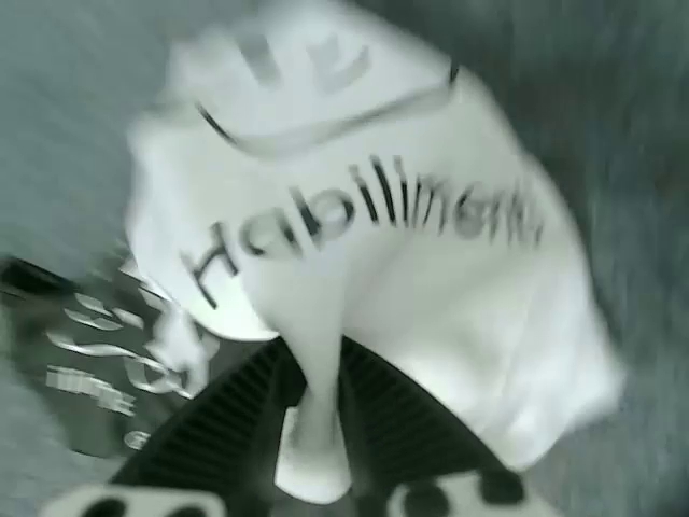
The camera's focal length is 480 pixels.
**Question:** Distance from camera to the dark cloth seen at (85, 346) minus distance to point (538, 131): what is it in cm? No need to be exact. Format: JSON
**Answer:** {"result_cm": 4}

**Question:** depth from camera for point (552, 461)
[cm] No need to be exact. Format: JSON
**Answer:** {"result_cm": 25}

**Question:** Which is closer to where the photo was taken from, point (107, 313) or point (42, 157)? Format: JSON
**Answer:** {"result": "point (107, 313)"}

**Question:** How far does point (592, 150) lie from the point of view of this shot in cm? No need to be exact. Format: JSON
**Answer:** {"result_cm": 23}

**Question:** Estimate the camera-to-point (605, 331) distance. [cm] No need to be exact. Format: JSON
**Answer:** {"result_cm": 24}

